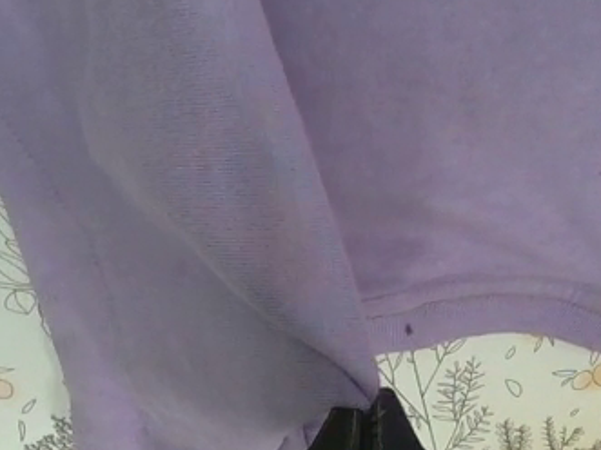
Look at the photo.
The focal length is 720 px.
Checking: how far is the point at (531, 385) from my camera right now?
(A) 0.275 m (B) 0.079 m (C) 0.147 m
A
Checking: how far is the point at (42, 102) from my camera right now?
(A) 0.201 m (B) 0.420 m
A
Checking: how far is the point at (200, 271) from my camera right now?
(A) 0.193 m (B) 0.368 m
A
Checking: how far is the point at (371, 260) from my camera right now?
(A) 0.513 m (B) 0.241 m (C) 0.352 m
B
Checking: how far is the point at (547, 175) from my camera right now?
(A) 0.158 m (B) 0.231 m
B
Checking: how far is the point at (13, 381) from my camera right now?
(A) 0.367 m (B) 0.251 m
B
